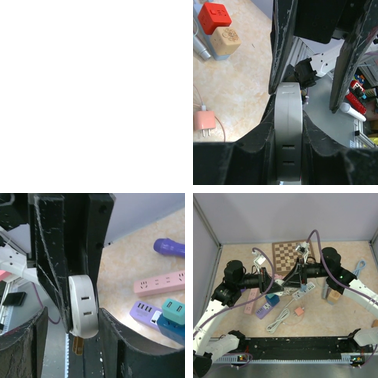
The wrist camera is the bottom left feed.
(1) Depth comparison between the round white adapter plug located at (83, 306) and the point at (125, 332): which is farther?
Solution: Seen from the camera, of the round white adapter plug located at (83, 306) and the point at (125, 332) the further one is the round white adapter plug located at (83, 306).
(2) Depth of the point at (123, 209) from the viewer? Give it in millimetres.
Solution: In this image, the depth of the point at (123, 209) is roughly 672 millimetres.
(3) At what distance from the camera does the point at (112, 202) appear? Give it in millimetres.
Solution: The point at (112, 202) has a depth from the camera of 145 millimetres.
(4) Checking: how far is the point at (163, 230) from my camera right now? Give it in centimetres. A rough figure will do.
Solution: Seen from the camera, the point at (163, 230) lies at a depth of 60 centimetres.
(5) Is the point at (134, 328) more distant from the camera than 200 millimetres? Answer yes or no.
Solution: Yes
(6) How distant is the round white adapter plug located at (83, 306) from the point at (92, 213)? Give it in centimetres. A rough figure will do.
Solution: The 3D distance between the point at (92, 213) and the round white adapter plug located at (83, 306) comes to 8 centimetres.
